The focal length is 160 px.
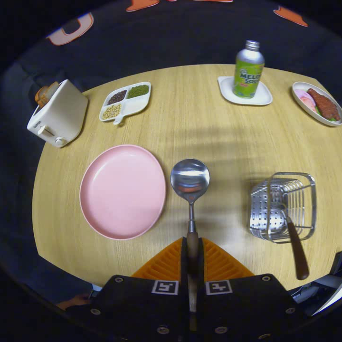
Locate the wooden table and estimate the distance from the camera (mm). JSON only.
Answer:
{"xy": [208, 123], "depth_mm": 339}

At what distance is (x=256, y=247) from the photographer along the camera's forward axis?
0.721 feet

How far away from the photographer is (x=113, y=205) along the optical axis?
1.019 feet

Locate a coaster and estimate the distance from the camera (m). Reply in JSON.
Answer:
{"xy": [263, 96], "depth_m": 0.336}

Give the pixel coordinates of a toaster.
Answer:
[57, 115]

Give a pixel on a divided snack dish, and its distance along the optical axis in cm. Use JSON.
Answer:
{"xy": [125, 101], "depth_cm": 42.1}

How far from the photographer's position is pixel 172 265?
0.290ft

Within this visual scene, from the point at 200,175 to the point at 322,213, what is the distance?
30.5 centimetres

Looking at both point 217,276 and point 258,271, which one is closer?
point 217,276

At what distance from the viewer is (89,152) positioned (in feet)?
1.291

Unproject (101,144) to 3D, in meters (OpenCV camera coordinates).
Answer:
(-0.191, -0.084, 0.392)

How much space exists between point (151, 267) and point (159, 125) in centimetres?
34.4

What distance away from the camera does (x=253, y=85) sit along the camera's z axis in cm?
28.8

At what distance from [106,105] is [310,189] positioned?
2.013 feet

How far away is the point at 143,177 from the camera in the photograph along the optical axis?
1.024 ft

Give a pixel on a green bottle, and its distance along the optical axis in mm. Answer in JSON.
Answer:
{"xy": [248, 70], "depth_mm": 243}

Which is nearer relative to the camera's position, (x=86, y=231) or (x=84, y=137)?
(x=86, y=231)

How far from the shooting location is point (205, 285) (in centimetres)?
5.9

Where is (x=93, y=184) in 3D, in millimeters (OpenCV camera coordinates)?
(-185, 35, 332)

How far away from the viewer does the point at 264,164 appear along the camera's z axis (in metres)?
0.273

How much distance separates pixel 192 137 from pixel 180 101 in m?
0.151

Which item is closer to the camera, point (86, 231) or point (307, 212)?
point (307, 212)
